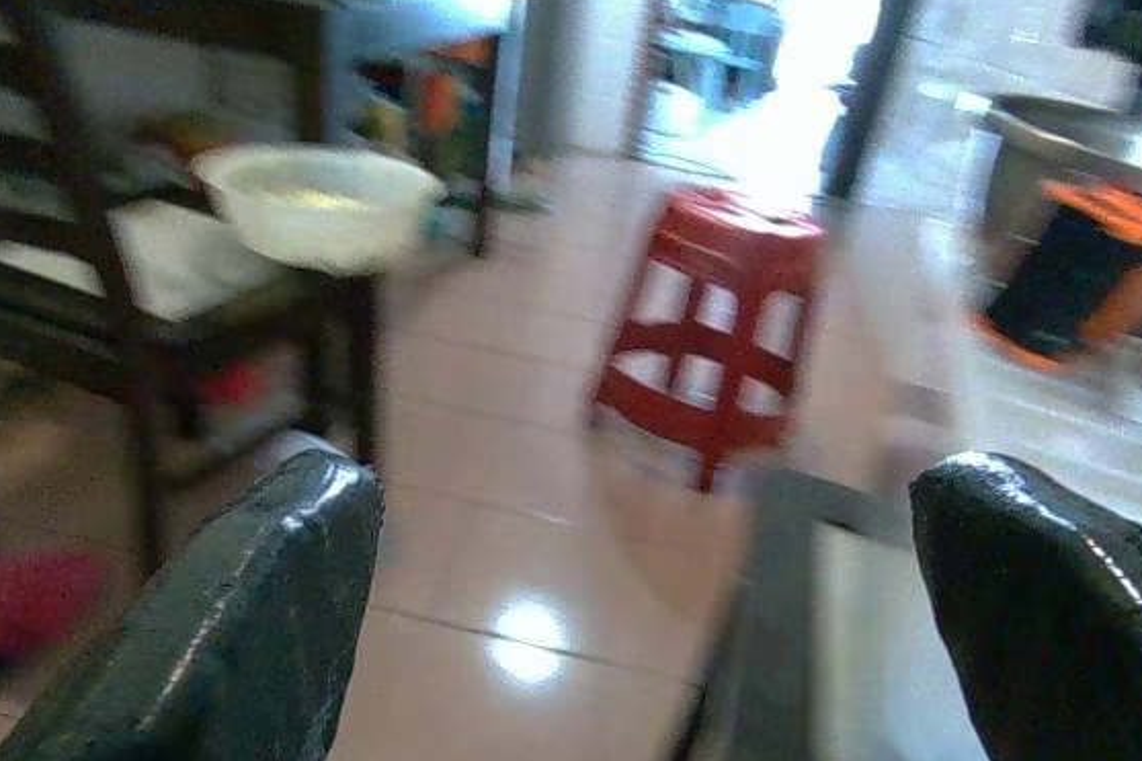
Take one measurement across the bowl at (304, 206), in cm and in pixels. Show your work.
Actual size ~ 24.8 cm
Opposite edges: (210, 197), (424, 219)
Apparent size = sqrt((424 - 210)**2 + (219 - 197)**2) = 215 px
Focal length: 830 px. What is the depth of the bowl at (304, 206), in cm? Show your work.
Depth = focal length * actual size / apparent size = 830 * 24.8 / 215 = 95.7 cm
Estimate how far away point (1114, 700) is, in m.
0.067
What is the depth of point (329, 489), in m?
0.086
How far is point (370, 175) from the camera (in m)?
1.079
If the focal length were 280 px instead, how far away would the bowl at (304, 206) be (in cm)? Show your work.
Depth = focal length * actual size / apparent size = 280 * 24.8 / 215 = 32.3 cm
